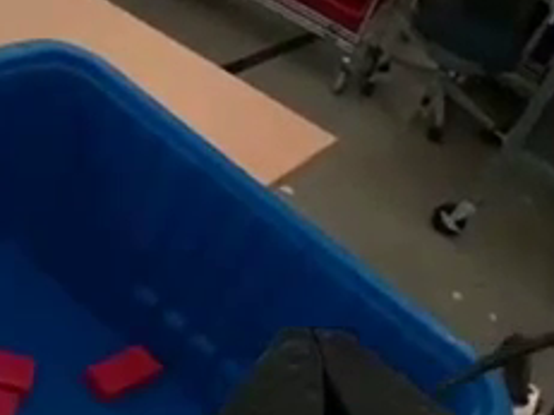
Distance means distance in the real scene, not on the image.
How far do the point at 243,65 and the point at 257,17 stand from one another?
569 mm

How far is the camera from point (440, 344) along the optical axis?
0.52 metres

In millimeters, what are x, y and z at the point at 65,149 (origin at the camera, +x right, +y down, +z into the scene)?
(-172, -46, 626)

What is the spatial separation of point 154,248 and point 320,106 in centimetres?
276.7

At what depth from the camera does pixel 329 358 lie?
93 mm

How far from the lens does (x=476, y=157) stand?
354.4 centimetres

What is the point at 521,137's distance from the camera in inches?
114.57

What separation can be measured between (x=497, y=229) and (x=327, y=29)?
1.19 metres

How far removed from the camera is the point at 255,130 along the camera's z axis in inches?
43.29

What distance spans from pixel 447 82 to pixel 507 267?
1167 mm

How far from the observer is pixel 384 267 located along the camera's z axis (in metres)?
2.48

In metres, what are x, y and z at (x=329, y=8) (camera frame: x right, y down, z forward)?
(0.230, -0.882, 3.482)

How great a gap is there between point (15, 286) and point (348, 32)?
301.7 cm

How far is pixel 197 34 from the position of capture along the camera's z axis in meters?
3.35

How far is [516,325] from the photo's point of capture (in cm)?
250.8

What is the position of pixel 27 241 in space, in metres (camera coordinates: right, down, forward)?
(-0.221, 0.030, 0.679)

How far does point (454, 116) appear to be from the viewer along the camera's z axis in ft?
12.53

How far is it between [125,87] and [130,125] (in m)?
0.03
